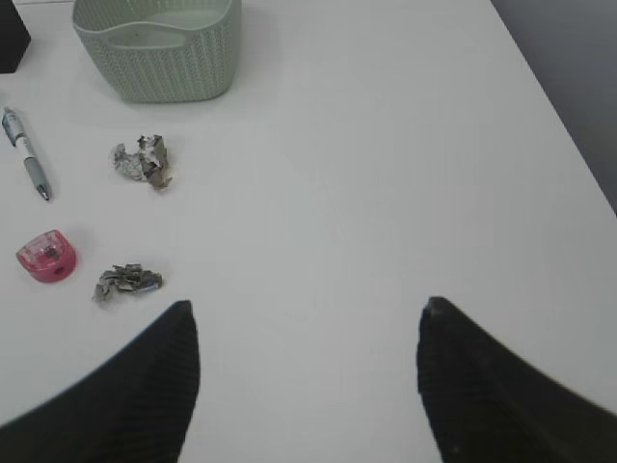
what depth is the basket located at (159, 49) at
Report lengths in centimetres.
Answer: roughly 43.9 centimeters
Next, the distance between point (73, 340) and the basket located at (159, 49). Report lengths in centimetres.
Answer: roughly 26.2 centimeters
How far off is point (8, 271) from point (305, 252), in centimetres?
Answer: roughly 24.0 centimeters
is point (73, 340) further away than 20 centimeters from cam
(Y/N)
Answer: Y
Along the viewing direction, how far away is point (147, 89), in centimetres?
Answer: roughly 48.4 centimeters
How far does the camera sit from point (455, 431), in centimetres?
Answer: roughly 9.4 centimeters
Could you estimate how much farther point (8, 271) is from the camera than point (425, 324), in centimetres?
Answer: roughly 27.7 centimeters
